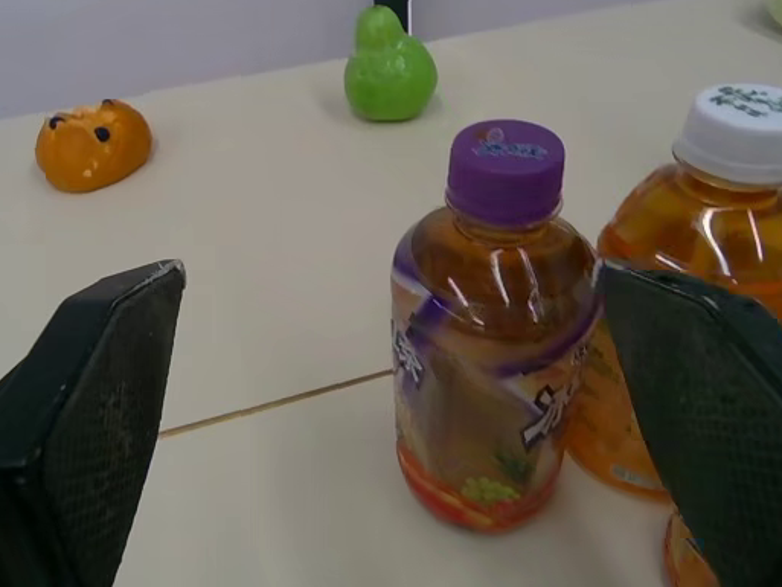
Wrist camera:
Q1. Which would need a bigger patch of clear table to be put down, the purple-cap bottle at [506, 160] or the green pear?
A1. the green pear

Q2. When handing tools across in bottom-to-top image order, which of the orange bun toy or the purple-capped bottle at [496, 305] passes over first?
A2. the purple-capped bottle

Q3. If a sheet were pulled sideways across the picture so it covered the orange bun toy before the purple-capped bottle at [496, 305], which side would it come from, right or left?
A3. left

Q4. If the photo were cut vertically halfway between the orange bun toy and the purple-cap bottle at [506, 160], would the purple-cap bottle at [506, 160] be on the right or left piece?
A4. right

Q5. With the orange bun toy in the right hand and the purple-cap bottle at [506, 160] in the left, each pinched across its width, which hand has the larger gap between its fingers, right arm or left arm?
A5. right arm

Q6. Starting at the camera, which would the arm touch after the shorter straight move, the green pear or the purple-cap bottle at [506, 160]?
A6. the purple-cap bottle

